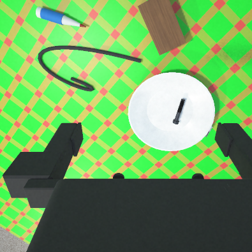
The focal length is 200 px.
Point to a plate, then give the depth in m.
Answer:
(163, 107), 0.398 m

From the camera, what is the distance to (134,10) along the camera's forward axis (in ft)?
1.088

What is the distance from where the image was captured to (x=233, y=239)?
2.46 inches

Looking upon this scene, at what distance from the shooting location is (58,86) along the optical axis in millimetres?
418

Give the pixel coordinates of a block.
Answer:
(162, 23)

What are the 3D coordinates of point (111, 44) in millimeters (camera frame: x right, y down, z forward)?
(-27, -150, 363)

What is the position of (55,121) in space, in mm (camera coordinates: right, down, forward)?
(-155, -11, 456)

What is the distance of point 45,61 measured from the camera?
1.304 ft

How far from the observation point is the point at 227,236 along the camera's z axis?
0.206ft

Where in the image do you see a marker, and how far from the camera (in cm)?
[56, 17], 34.0 cm

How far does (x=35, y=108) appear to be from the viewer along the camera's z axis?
449 mm

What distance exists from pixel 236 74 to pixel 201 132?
0.123m

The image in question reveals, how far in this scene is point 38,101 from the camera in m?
0.440

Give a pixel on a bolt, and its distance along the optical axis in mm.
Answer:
[178, 112], 387 mm

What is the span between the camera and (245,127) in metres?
0.395
